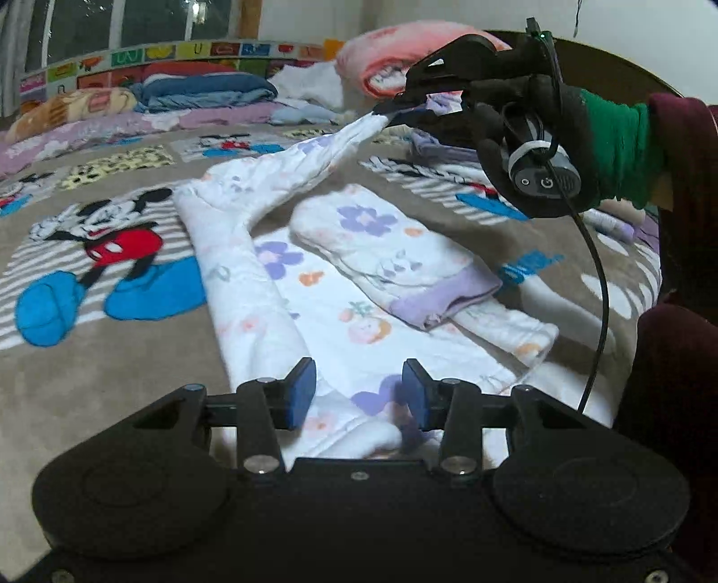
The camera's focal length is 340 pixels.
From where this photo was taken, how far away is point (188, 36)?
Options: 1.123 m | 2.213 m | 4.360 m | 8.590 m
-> 1.123 m
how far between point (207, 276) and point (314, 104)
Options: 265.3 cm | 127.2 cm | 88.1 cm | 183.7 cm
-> 127.2 cm
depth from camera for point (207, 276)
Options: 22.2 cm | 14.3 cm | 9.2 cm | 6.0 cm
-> 22.2 cm
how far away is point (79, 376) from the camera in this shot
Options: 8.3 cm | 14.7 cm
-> 14.7 cm
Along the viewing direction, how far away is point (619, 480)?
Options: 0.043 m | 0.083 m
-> 0.043 m
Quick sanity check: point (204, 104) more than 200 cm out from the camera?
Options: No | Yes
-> No
